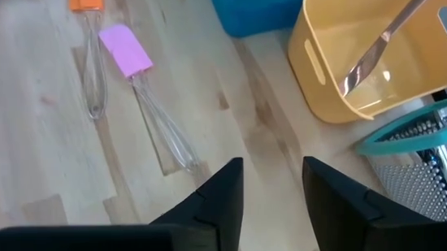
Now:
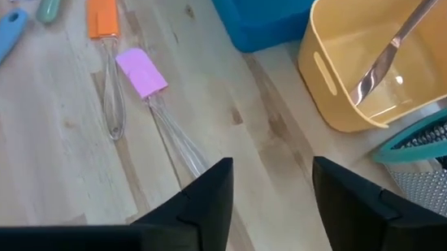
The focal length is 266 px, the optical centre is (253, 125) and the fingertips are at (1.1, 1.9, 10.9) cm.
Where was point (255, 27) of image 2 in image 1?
[246, 10]
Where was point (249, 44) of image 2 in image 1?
[240, 28]
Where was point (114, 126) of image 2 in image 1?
[94, 105]
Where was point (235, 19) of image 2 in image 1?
[226, 2]
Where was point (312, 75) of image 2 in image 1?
[301, 64]
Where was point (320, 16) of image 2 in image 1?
[313, 5]
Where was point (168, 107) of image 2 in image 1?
[152, 88]
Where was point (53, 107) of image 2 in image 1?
[28, 81]
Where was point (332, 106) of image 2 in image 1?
[320, 96]
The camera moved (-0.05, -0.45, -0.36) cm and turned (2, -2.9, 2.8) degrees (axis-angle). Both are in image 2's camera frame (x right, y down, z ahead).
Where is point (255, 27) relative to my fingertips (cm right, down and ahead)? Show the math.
Same point in image 1: (246, 10)
Lens distortion: small
Corrected for the turn = (246, 10) rotated by (-2, 2.9, -2.8) degrees = (254, 21)
Disparity in y = 21 - 27 = -6 px, too small to triangulate
Depth by eye ~ 26.2 cm
Right of the camera = (x - centre x) * depth / focal length = (255 - 253) * 26.2 / 266 = 0.2 cm
Down from the camera = (y - centre y) * depth / focal length = (27 - 125) * 26.2 / 266 = -9.7 cm
From the fingertips = (right, down, depth) - fingertips = (0.2, -9.7, 26.2) - (1.1, 1.9, 10.9) = (-0.9, -11.6, 15.3) cm
Between the fingers? no
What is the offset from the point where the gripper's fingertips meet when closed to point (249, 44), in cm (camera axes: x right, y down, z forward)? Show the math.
Same point in image 1: (240, 28)
Lens distortion: small
Corrected for the turn = (240, 28) rotated by (-2, 2.9, -2.8) degrees = (249, 39)
Disparity in y = 39 - 44 = -5 px, too small to triangulate
Depth by eye ~ 29.7 cm
Right of the camera = (x - centre x) * depth / focal length = (249 - 253) * 29.7 / 266 = -0.4 cm
Down from the camera = (y - centre y) * depth / focal length = (44 - 125) * 29.7 / 266 = -9.0 cm
From the fingertips = (right, down, depth) - fingertips = (-0.4, -9.0, 29.7) - (1.1, 1.9, 10.9) = (-1.5, -10.9, 18.8) cm
Between the fingers? no
